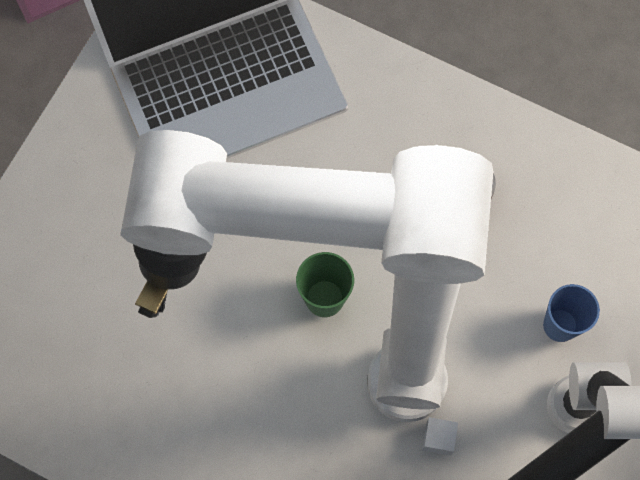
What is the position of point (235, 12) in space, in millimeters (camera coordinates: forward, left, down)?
(1799, 127, -341)

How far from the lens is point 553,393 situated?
63.88 inches

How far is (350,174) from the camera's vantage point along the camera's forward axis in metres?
1.00

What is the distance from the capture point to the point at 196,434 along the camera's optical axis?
1639mm

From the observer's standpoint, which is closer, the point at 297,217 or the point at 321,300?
the point at 297,217

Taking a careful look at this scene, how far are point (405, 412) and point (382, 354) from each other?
0.338ft

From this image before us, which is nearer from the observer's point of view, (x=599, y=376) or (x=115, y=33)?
(x=599, y=376)

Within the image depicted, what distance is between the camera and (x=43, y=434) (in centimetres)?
163.9

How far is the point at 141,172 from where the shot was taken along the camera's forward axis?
1.06 meters

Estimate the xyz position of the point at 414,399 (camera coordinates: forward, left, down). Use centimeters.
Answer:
(152.2, -12.0, 20.3)

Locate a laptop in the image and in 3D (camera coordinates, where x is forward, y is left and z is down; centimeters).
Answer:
[217,68], at (179.0, 15.3, -25.6)

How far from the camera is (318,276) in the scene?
66.14 inches

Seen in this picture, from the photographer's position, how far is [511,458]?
64.15 inches

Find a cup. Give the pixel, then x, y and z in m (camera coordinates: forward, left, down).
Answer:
(570, 313), at (1.684, -0.352, 0.103)

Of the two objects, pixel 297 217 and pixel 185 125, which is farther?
pixel 185 125

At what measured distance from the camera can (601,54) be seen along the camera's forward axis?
112.20 inches

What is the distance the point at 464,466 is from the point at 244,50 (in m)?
0.69

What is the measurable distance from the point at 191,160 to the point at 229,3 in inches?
30.25

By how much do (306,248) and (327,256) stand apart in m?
0.10
